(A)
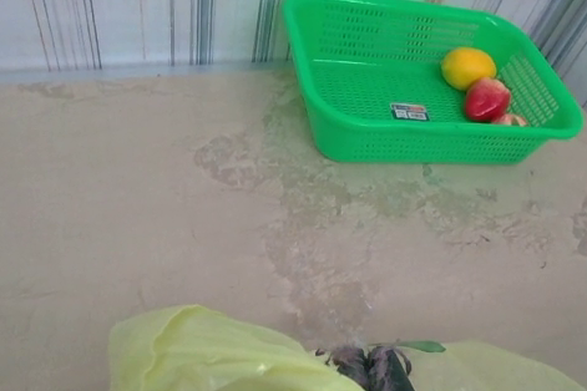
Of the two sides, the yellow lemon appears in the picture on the right.
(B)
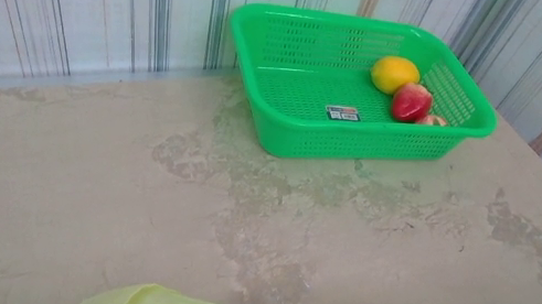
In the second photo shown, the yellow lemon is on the right.
